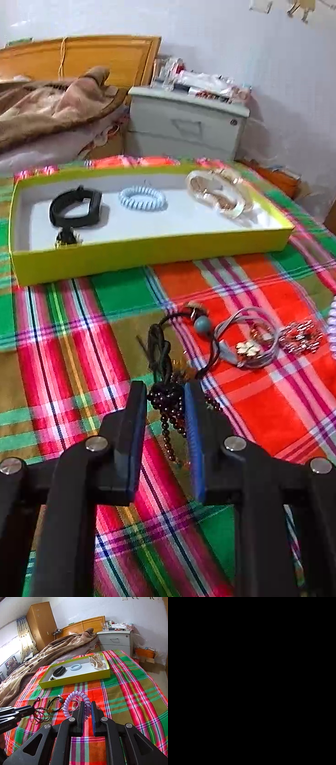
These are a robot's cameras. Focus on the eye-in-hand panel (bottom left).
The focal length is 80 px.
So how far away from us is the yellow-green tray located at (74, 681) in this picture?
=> roughly 10.5 inches
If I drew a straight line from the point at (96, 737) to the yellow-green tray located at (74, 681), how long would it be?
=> roughly 7.3 inches
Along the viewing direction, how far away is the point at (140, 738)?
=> roughly 1.6 inches
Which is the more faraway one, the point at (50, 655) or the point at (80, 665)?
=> the point at (50, 655)
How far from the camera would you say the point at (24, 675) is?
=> roughly 20.0 inches
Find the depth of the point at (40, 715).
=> roughly 7.9 inches
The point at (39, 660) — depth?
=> roughly 34.0 inches
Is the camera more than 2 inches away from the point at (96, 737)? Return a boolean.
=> true
